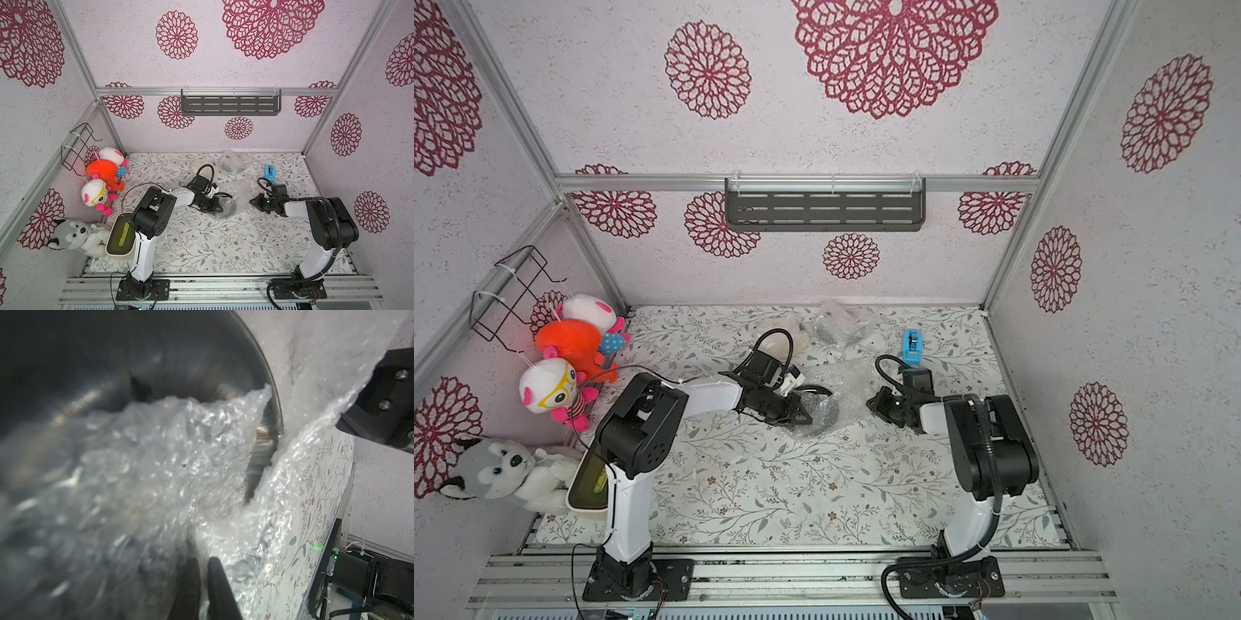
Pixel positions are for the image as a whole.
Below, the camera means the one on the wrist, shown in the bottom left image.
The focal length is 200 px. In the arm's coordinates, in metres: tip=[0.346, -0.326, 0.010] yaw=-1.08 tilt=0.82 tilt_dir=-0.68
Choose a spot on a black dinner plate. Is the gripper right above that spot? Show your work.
Black dinner plate: pixel (77, 352)
Spot straight below the gripper: (206, 563)
Offset right in the image ≈ -0.044 m
Offset up in the image ≈ 0.084 m
Image right, in the arm's axes = (cos(yaw), sin(yaw)) = (cos(-1.08), sin(-1.08)) = (0.471, -0.882)
Image up, in the arm's axes = (-sin(yaw), cos(yaw)) = (0.882, 0.471)
Move = offset right × image right + offset up × image up = -0.044 × (0.471, -0.882) + 0.084 × (0.882, 0.471) = (0.053, 0.078) m
New position = tip + move = (0.346, -0.326) + (0.053, 0.078) = (0.399, -0.248) m
Length of the move = √(0.053² + 0.078²) = 0.094 m
Lined up (within 0.02 m)? 0.094 ≥ 0.02, so no
